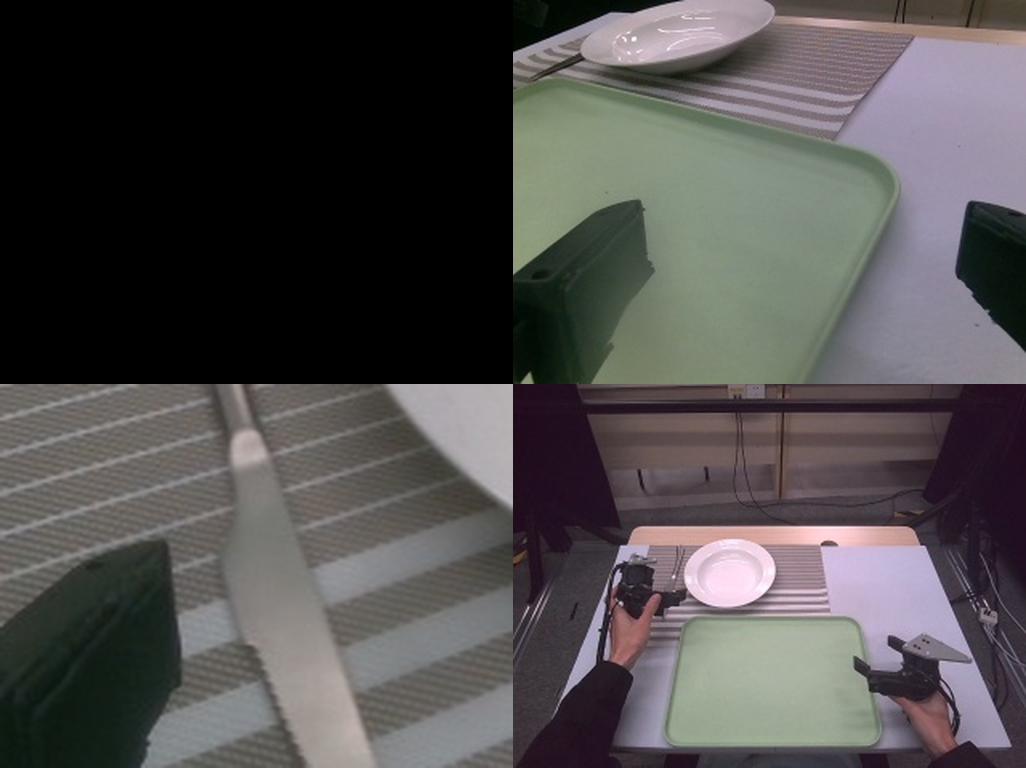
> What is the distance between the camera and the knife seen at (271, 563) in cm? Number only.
17
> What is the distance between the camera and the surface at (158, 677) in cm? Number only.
9
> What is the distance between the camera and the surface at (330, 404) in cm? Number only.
19
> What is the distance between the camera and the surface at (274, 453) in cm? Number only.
19
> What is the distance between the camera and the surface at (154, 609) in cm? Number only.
9
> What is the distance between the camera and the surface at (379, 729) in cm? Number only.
15
